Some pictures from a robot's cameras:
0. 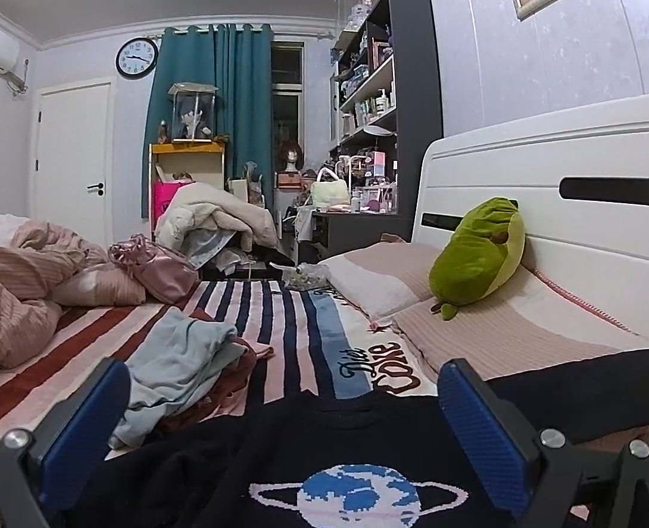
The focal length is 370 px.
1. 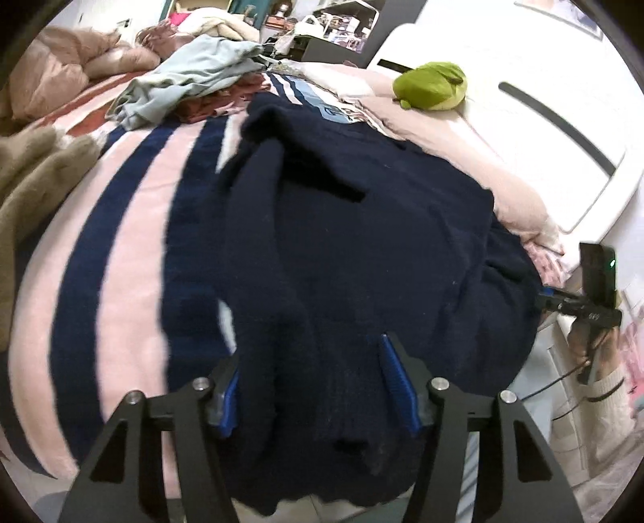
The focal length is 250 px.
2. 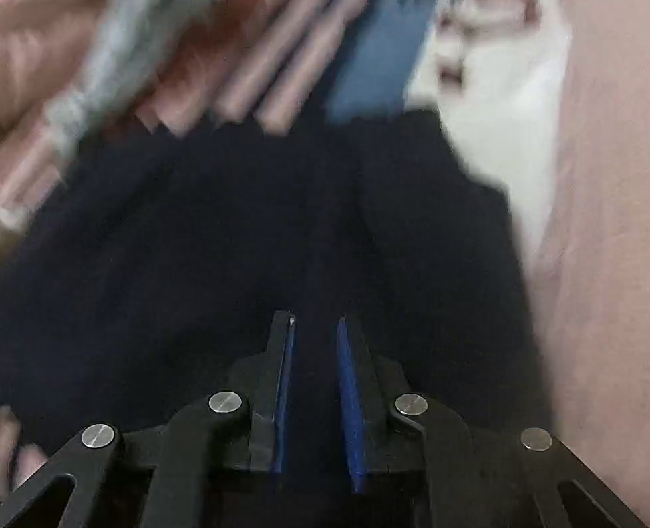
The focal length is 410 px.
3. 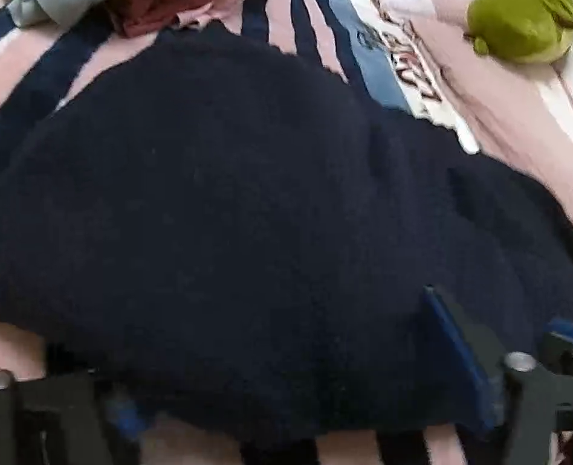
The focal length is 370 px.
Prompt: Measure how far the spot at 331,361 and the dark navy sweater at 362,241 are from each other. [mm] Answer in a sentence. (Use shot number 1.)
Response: The spot at 331,361 and the dark navy sweater at 362,241 sit about 98 millimetres from each other.

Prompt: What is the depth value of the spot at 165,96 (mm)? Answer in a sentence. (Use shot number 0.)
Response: The spot at 165,96 appears at a camera distance of 2788 millimetres.

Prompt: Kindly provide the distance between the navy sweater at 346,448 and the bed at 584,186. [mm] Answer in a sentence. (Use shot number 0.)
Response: In the real scene, the navy sweater at 346,448 and the bed at 584,186 are separated by 819 millimetres, point to point.

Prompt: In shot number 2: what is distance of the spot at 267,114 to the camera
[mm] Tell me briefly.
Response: The spot at 267,114 is at a depth of 340 millimetres.

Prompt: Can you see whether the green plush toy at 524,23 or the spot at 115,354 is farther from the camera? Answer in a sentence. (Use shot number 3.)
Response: Ranking the green plush toy at 524,23 and the spot at 115,354 by depth, the farther comes out as the green plush toy at 524,23.

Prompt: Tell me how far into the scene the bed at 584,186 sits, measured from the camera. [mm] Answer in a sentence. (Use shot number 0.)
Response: The distance from the camera to the bed at 584,186 is 739 millimetres.

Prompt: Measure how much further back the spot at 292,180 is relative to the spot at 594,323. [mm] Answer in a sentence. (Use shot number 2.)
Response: Along the depth axis, the spot at 292,180 lies beyond the spot at 594,323 by 128 millimetres.

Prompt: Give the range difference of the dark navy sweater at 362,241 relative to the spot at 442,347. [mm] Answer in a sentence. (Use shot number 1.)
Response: Taking the spot at 442,347 as the reference, the dark navy sweater at 362,241 is farther away by 37 millimetres.

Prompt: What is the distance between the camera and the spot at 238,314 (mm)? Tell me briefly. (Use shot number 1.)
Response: The spot at 238,314 is at a depth of 103 millimetres.

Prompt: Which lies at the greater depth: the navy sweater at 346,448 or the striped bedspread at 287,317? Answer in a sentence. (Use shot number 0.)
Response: Between the navy sweater at 346,448 and the striped bedspread at 287,317, the more distant from the lens is the striped bedspread.

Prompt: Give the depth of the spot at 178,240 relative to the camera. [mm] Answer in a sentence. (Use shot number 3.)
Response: In camera coordinates, the spot at 178,240 has a depth of 121 millimetres.

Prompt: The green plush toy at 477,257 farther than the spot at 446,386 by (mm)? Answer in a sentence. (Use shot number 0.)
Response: Along the optical axis, the green plush toy at 477,257 is offset behind the spot at 446,386 by 710 millimetres.

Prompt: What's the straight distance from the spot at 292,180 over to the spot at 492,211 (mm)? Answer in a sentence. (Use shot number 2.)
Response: distance from the spot at 292,180 to the spot at 492,211 is roughly 123 millimetres

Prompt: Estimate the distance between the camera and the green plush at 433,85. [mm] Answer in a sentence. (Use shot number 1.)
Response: Measured from the camera, the green plush at 433,85 is 553 millimetres away.

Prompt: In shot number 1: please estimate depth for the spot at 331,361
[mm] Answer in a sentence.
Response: By my estimate, the spot at 331,361 is 120 millimetres from the camera.

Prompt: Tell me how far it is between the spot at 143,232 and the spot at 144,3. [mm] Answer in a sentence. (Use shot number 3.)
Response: Measured in 3D, the distance from the spot at 143,232 to the spot at 144,3 is 225 millimetres.

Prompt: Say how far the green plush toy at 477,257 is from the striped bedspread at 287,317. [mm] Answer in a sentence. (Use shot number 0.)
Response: A straight line from the green plush toy at 477,257 to the striped bedspread at 287,317 would be 562 millimetres long.

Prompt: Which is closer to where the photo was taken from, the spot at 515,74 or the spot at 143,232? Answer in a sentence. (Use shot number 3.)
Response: Of the spot at 515,74 and the spot at 143,232, the camera is closer to the spot at 143,232.

